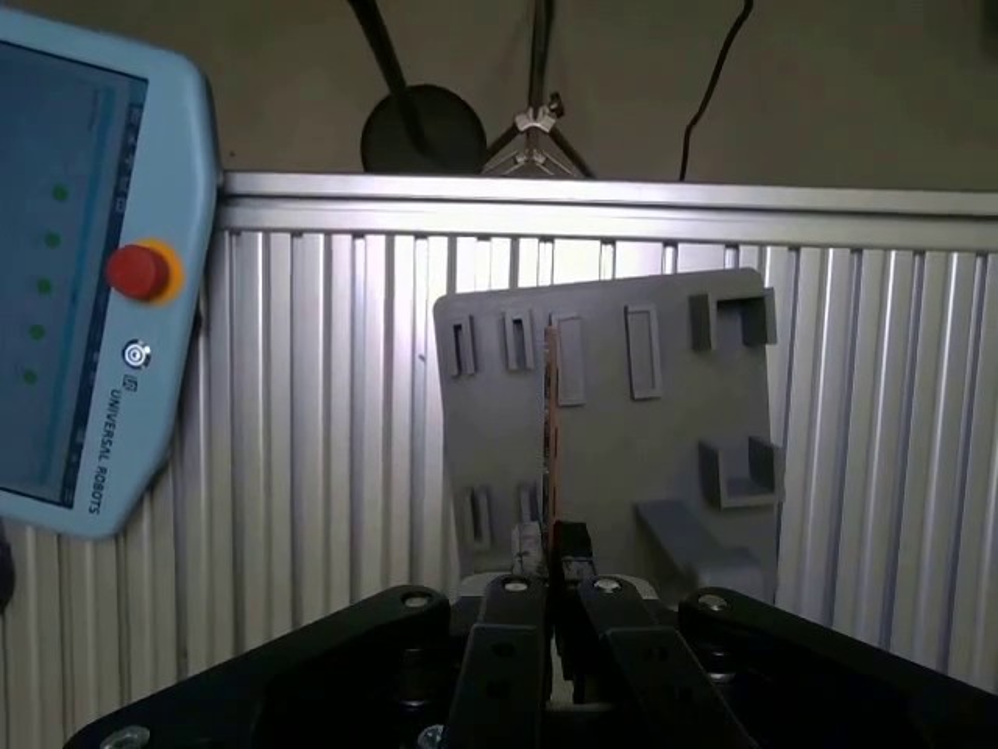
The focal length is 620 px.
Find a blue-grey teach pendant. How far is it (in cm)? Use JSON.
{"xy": [78, 266], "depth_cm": 36.0}
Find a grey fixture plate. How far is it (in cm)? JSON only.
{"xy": [655, 423], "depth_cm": 39.2}
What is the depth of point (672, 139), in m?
1.118
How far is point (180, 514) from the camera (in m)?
0.411
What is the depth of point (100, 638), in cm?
41.6
